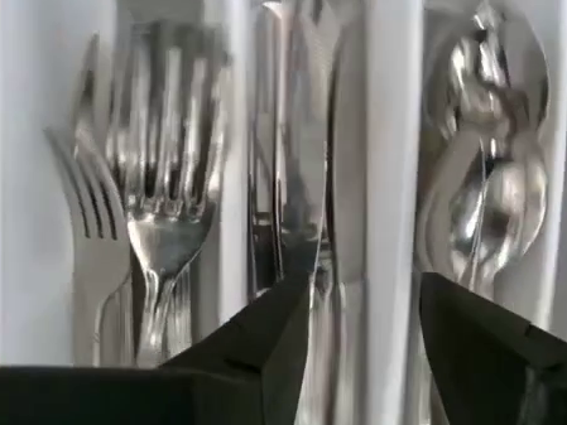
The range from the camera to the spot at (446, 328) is 8.3 cm.
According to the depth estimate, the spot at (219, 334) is 7.1 cm from the camera.
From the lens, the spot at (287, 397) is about 7.7 cm away.
